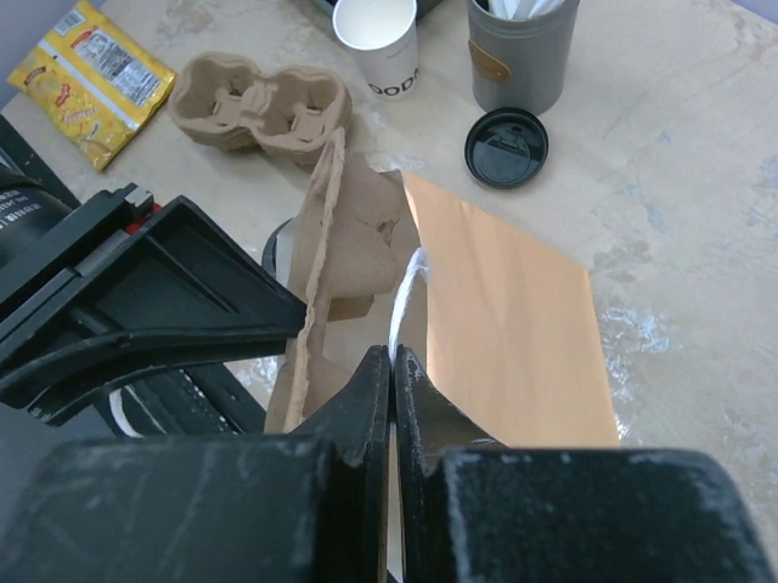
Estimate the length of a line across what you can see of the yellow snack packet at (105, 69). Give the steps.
Actual span ≈ 15.9 cm
Endpoints: (54, 121), (134, 42)
Apparent span = √((134 - 54)² + (121 - 42)²) = 112 px
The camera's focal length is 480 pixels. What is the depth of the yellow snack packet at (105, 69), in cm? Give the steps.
Depth = focal length × actual span / apparent span = 480 × 15.9 / 112 = 68.1 cm
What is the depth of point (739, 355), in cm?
46.3
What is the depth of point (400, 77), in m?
0.549
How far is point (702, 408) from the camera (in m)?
0.460
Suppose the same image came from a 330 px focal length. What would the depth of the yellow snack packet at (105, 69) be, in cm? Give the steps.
Depth = focal length × actual span / apparent span = 330 × 15.9 / 112 = 46.8 cm
